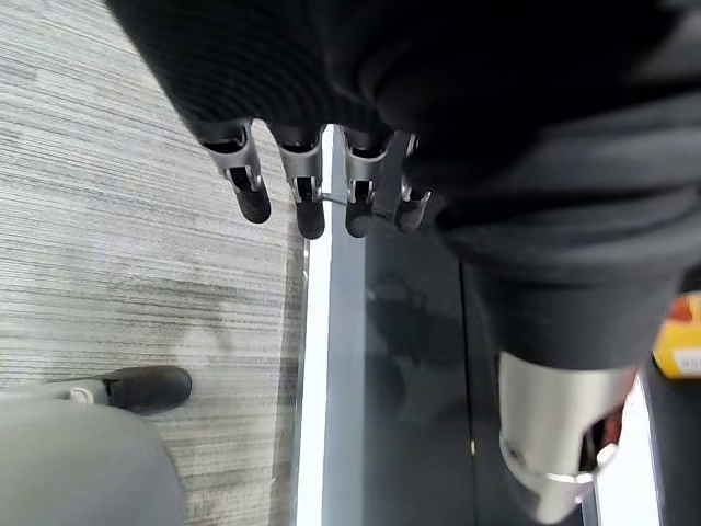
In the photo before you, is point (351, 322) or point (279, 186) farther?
point (279, 186)

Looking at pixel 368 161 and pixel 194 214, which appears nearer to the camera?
pixel 368 161

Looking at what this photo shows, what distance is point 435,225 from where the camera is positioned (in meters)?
0.071

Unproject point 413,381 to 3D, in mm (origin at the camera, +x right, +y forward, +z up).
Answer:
(84, 521, -151)

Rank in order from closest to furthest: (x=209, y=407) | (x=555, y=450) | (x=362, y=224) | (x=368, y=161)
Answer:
(x=555, y=450) < (x=368, y=161) < (x=362, y=224) < (x=209, y=407)

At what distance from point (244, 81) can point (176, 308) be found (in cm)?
51.3

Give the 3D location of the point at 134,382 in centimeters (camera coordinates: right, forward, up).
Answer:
(-29.6, 45.5, -13.3)

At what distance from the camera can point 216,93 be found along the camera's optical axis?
74mm

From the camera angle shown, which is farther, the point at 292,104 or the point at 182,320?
the point at 182,320

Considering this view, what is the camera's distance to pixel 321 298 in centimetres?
48.2

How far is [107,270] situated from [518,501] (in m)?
0.559

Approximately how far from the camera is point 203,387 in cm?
51.0

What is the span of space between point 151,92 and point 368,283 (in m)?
0.464

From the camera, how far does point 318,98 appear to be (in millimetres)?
73

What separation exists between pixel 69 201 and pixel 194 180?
0.543 ft

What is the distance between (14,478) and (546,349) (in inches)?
8.28

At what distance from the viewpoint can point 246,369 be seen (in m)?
0.544

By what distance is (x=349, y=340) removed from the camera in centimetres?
48.7

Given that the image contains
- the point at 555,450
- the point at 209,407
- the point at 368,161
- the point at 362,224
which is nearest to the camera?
the point at 555,450

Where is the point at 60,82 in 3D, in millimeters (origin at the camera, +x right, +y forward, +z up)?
(-433, 496, 292)

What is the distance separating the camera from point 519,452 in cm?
8.1

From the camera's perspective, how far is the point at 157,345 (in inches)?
19.38

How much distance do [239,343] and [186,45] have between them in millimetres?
527
